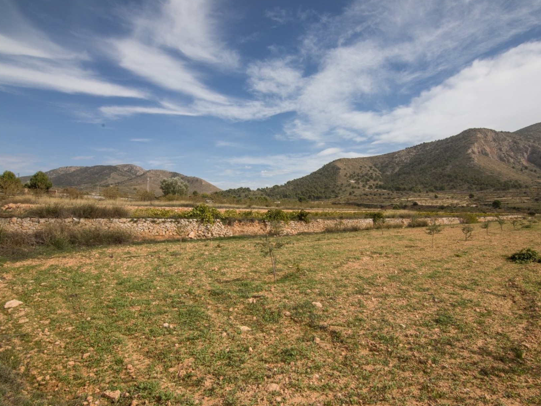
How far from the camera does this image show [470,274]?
319 inches

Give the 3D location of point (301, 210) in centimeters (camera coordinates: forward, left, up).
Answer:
(2407, -287, -76)

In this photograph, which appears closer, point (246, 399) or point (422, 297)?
point (246, 399)

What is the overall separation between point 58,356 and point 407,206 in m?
53.5

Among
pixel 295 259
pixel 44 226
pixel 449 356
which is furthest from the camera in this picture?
pixel 44 226

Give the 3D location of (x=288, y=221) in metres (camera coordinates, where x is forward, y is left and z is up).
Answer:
(22.48, -1.59, -1.60)

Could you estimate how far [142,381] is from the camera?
3.51 metres

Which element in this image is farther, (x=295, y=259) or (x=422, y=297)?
(x=295, y=259)

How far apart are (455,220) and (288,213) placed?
972 inches

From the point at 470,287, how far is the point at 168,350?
24.1 feet

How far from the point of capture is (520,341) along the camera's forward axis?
4.02 m

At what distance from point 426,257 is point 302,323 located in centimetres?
831

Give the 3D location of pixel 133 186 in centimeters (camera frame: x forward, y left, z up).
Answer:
(7305, 3569, 422)

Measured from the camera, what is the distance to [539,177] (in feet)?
225

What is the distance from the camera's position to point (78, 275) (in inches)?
333

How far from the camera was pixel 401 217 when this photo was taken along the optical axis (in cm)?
3052

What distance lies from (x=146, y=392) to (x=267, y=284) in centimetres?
455

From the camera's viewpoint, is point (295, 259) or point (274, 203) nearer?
point (295, 259)

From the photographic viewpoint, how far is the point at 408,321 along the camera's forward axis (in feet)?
16.0

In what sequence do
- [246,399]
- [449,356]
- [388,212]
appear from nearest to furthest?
[246,399]
[449,356]
[388,212]

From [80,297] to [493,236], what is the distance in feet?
77.1

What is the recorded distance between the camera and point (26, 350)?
4.29 meters

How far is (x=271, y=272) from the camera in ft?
29.3
